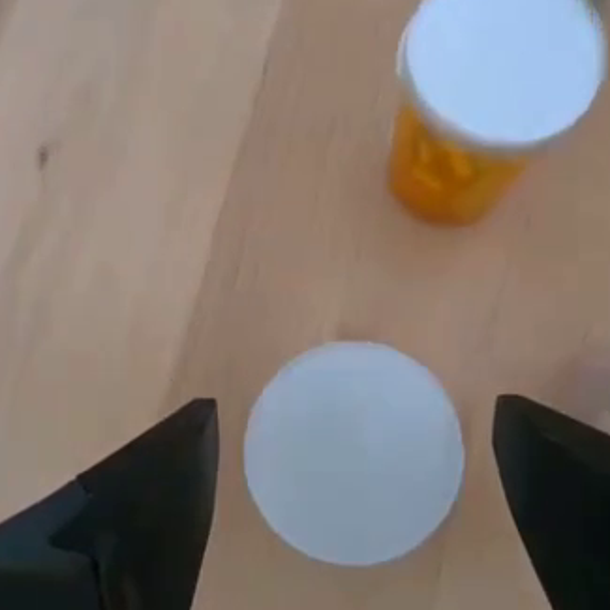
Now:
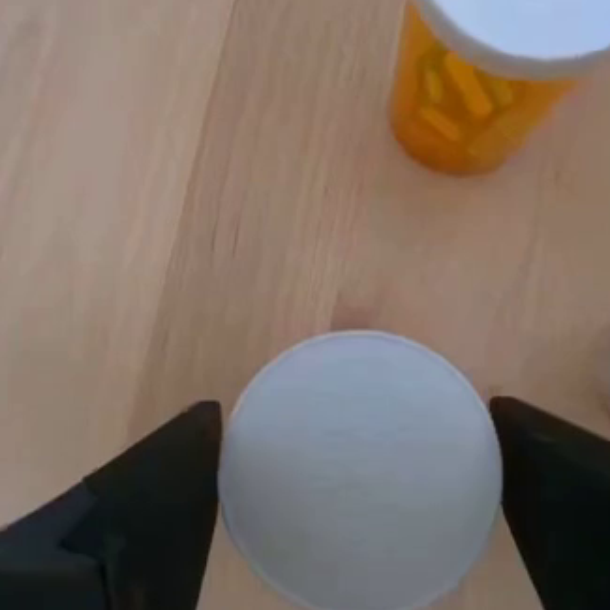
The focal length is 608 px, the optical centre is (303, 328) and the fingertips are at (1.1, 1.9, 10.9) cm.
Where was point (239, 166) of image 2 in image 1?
[261, 210]
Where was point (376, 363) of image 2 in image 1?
[368, 370]
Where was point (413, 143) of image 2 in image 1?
[406, 197]
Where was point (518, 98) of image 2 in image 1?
[490, 170]
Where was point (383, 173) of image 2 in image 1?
[381, 220]
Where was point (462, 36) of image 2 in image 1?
[443, 120]
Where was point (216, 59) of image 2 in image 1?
[246, 121]
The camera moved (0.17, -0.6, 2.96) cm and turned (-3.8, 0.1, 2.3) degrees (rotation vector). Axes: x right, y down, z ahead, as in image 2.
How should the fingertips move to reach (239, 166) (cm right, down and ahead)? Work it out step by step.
Same point in image 1: (261, 210)
Lens distortion: small
With the camera's turn undone = (261, 210) rotated by (3.8, -0.1, -2.3) degrees = (254, 169)
Shift in x = 254 - 239 = 15 px
Pixels from centre = 254 - 303 = -49 px
Depth = (focal length * move right - pixels from centre * move ahead) / shift = (608 * 0.17 - (-49) * 2.96) / 15 = (103.36 - (-145.04)) / 15 = 248.4 / 15 = 16.6 cm
Right of the camera = (x - centre x) * depth / focal length = (239 - 303) * 16.6 / 608 = -1.7 cm
Down from the camera = (y - centre y) * depth / focal length = (166 - 328) * 16.6 / 608 = -4.4 cm
From the fingertips = (right, down, depth) - fingertips = (-1.7, -4.4, 16.6) - (1.1, 1.9, 10.9) = (-2.8, -6.3, 5.7) cm
Would closing now pinch that exact spot? no
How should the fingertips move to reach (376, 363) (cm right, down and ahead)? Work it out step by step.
Same point in image 1: (368, 370)
Lens distortion: small
With the camera's turn undone = (368, 370) rotated by (3.8, -0.1, -2.3) degrees = (368, 327)
Shift in y = 327 - 363 = -36 px
Pixels from centre = 327 - 328 = -1 px
Depth = (focal length * move down - pixels from centre * move ahead) / shift = (608 * (-0.6) - (-1) * 2.96) / (-36) = (-364.8 - (-2.96)) / (-36) = -361.84 / (-36) = 10.1 cm
Right of the camera = (x - centre x) * depth / focal length = (376 - 303) * 10.1 / 608 = 1.2 cm
Down from the camera = (y - centre y) * depth / focal length = (363 - 328) * 10.1 / 608 = 0.6 cm
From the fingertips = (right, down, depth) - fingertips = (1.2, 0.6, 10.1) - (1.1, 1.9, 10.9) = (0.1, -1.3, -0.8) cm
Would closing now pinch that exact spot? maybe
